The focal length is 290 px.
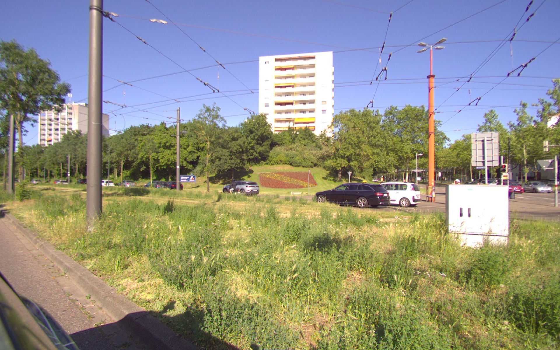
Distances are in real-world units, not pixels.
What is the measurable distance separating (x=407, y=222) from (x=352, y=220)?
2451 mm

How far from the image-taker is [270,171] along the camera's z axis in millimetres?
52184

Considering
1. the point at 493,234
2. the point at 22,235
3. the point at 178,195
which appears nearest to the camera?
the point at 493,234

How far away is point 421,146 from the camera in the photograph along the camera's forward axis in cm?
6821

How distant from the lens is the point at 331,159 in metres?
46.5

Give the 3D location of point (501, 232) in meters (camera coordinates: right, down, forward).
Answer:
(4.90, 1.23, 6.30)

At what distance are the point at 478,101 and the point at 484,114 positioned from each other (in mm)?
50482

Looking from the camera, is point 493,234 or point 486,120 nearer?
point 493,234

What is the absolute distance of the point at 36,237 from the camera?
6.84 m

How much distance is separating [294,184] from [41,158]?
194 feet

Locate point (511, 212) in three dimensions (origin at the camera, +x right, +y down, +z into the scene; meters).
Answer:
(5.05, 0.79, 6.23)

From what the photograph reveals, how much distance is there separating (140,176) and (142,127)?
1053cm

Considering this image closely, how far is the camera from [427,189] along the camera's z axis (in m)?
18.3

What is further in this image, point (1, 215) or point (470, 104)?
point (470, 104)

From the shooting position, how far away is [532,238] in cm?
746

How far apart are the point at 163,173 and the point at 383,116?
54.9 meters

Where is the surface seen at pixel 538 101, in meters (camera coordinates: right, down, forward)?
(34.31, -9.22, 37.92)

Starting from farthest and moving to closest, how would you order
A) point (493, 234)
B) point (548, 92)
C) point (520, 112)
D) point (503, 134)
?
1. point (503, 134)
2. point (520, 112)
3. point (548, 92)
4. point (493, 234)

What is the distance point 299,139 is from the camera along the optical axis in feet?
208

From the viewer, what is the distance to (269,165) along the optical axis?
179 ft

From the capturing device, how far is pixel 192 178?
46069 mm

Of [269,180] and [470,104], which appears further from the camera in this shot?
[269,180]

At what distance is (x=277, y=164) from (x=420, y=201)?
1475 inches
